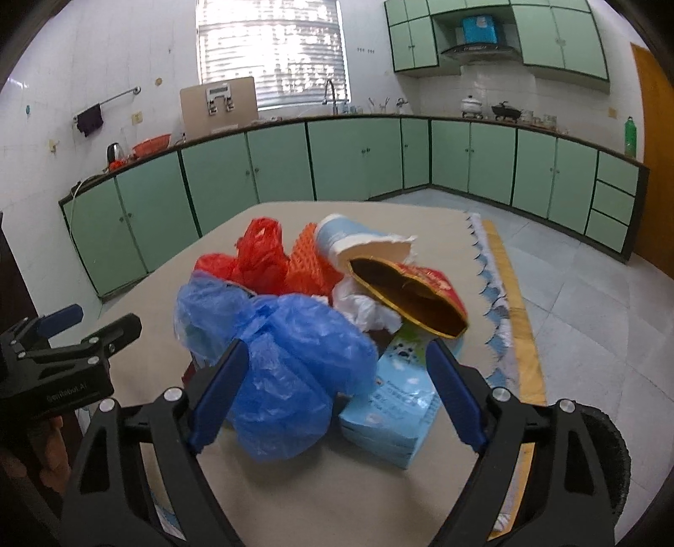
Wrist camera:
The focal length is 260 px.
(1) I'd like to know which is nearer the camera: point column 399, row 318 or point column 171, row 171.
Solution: Point column 399, row 318
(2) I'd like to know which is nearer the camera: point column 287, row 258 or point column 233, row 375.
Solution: Point column 233, row 375
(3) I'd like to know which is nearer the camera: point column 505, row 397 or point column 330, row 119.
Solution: Point column 505, row 397
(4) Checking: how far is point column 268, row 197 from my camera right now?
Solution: 65.1 inches
